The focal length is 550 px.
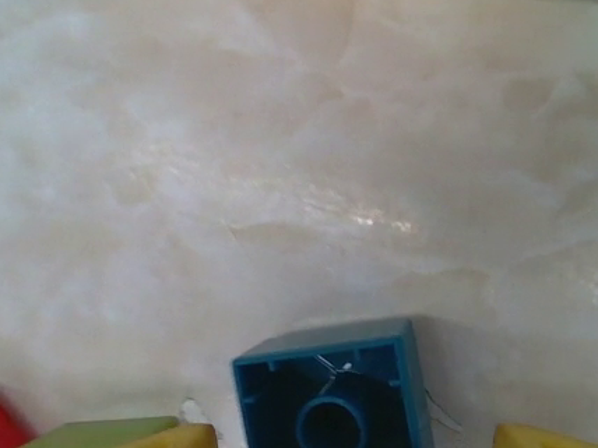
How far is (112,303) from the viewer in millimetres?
136

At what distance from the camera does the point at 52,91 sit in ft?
0.459

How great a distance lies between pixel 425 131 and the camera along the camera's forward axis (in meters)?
0.112

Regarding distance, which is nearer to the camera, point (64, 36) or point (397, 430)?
point (397, 430)

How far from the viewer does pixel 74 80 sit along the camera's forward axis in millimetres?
138

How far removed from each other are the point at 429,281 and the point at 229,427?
5.7 cm

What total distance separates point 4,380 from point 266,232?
81 mm

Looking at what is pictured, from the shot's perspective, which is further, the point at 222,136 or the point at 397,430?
the point at 222,136

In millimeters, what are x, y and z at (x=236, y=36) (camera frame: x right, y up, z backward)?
(-14, 41, -125)

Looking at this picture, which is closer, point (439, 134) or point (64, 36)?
point (439, 134)

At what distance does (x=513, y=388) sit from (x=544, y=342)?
0.011 m

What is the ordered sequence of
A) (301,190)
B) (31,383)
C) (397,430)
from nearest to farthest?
(397,430) < (301,190) < (31,383)

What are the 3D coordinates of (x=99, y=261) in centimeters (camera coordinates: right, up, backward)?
(-4.8, -0.9, -13.7)

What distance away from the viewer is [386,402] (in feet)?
0.329

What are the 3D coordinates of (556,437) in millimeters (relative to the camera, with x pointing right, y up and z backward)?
(39, -32, -79)

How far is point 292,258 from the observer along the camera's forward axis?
12.2 cm

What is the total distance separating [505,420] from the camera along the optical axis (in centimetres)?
10.8

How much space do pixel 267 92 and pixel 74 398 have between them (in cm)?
8.9

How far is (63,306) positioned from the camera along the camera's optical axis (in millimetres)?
140

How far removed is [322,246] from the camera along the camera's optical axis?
0.120 metres

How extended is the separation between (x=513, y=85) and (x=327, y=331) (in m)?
0.062

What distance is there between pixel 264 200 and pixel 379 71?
1.46 inches

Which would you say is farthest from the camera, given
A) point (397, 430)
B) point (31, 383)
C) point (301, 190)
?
point (31, 383)
